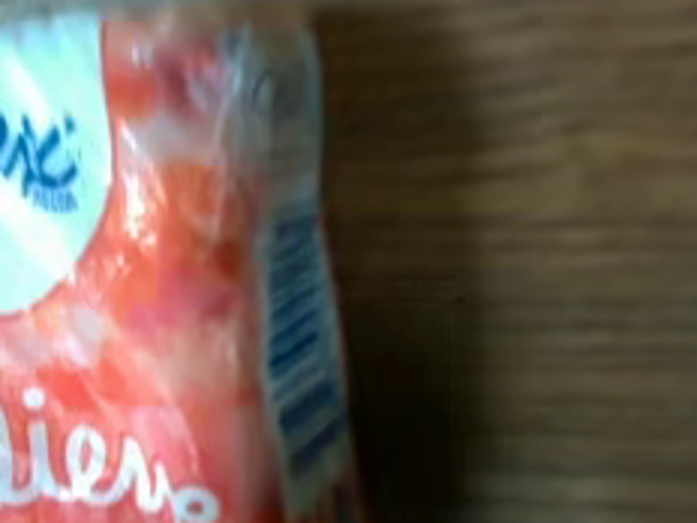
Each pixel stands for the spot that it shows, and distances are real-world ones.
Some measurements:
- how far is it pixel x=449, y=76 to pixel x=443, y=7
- 0.7 centimeters.
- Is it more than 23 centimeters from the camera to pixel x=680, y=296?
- No.
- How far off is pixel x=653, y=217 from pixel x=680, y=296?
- 0.9 centimeters.
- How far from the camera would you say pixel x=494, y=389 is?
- 10.7 centimeters.
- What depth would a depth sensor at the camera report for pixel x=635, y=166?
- 9.8 centimeters.
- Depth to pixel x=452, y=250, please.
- 10.5 centimeters.
